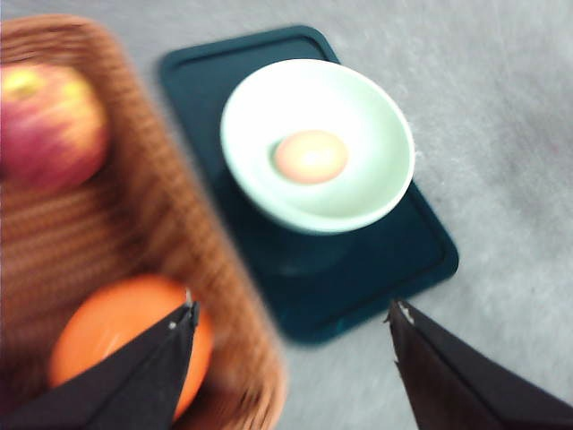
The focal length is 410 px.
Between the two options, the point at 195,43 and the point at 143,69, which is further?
the point at 195,43

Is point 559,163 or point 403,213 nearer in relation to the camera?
point 403,213

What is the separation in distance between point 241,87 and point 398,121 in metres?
0.12

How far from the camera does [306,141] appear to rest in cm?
34.1

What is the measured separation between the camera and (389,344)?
30.2 cm

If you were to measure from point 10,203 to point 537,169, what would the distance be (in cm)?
44.9

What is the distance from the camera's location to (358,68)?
0.40m

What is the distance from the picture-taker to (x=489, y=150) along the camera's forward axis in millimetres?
402

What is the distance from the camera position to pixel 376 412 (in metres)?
0.28

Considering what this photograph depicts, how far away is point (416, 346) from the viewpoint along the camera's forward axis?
103 mm

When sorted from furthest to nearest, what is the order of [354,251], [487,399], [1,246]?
[354,251]
[1,246]
[487,399]

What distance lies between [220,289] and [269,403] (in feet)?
0.21

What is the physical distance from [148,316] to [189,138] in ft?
0.55

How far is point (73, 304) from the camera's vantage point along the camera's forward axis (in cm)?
25.4

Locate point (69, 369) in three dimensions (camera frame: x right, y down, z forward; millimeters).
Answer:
(-109, 74, 195)

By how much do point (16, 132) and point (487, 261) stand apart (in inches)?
13.80

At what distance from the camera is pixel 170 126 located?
327 millimetres

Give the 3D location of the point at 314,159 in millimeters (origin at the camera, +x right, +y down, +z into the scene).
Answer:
(14, -45, 339)

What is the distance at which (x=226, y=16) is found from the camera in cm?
39.1

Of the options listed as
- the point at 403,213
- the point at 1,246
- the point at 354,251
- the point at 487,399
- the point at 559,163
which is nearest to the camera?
the point at 487,399

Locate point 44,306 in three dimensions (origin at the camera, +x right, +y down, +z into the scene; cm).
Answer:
(-15.5, 5.6, 25.0)

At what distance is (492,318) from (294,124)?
0.744 feet
